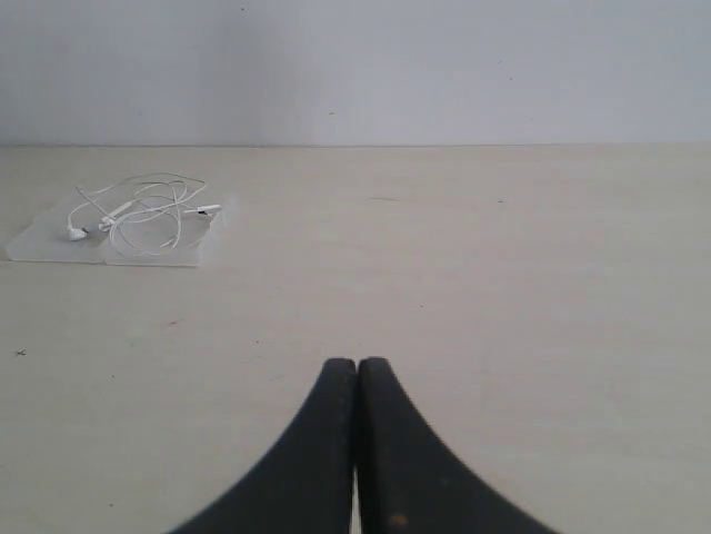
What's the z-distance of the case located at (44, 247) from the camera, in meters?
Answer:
About 0.528 meters.
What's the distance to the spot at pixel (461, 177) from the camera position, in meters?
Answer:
About 0.624 meters.
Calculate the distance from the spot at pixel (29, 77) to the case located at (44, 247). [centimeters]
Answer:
About 30.8 centimeters.
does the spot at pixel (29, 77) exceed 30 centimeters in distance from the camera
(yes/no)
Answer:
Yes.
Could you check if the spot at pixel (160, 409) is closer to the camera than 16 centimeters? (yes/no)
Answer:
No.
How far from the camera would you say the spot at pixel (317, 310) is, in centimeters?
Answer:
About 43.4 centimeters.
